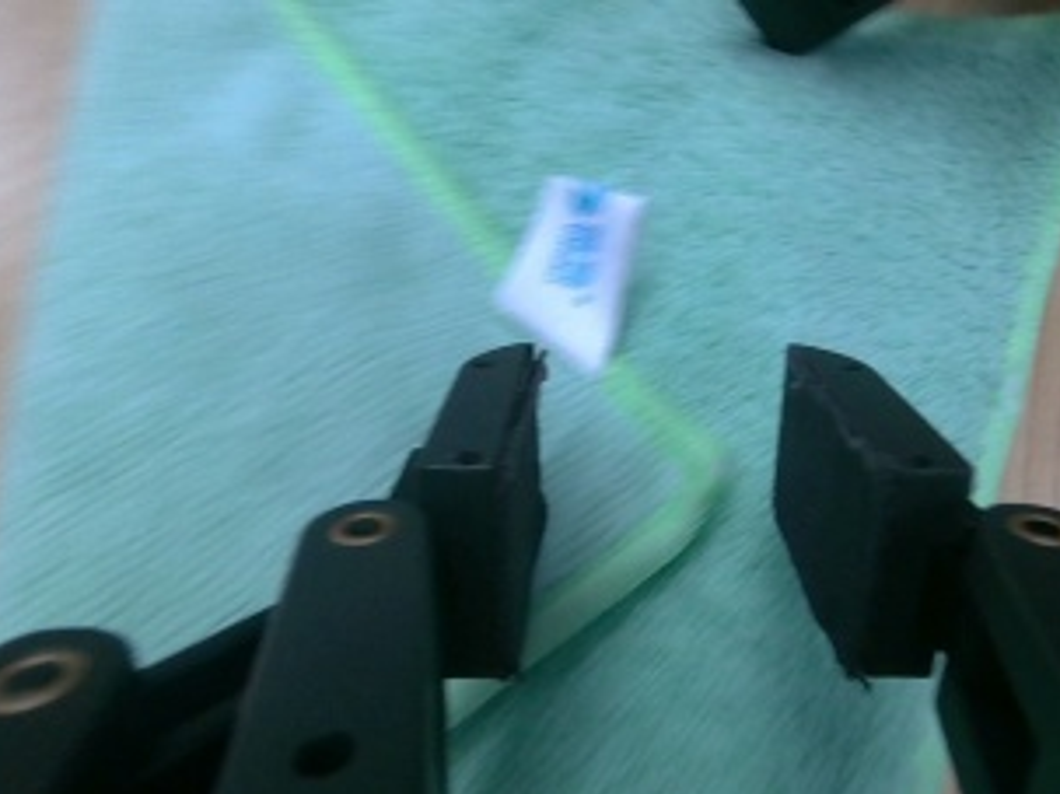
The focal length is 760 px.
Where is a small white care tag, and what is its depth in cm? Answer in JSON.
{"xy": [564, 288], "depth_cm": 14.7}
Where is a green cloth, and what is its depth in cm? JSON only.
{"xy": [316, 145], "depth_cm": 16.2}
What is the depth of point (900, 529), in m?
0.075
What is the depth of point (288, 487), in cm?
13.0
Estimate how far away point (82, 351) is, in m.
0.139
